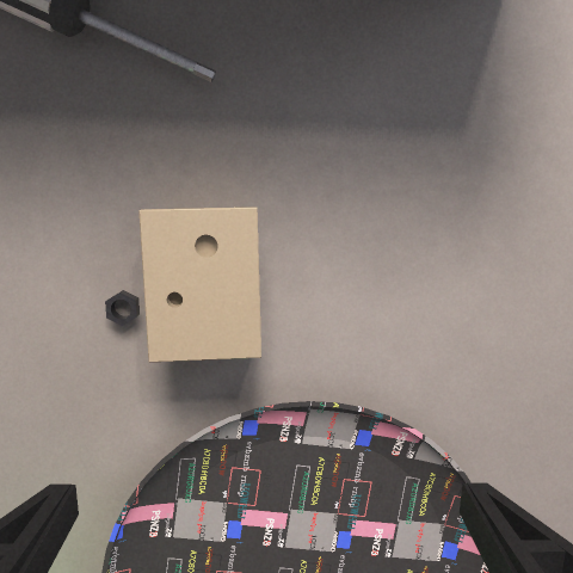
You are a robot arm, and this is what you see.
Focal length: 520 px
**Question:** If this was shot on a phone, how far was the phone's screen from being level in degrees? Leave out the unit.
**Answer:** 10

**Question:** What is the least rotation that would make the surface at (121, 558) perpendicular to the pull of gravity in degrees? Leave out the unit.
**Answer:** 31

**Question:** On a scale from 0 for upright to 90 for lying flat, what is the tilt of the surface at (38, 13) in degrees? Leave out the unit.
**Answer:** 37

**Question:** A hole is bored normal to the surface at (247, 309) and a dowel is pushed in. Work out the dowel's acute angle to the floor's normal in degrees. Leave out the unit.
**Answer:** 0

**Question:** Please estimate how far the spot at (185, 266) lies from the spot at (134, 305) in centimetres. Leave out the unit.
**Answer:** 6

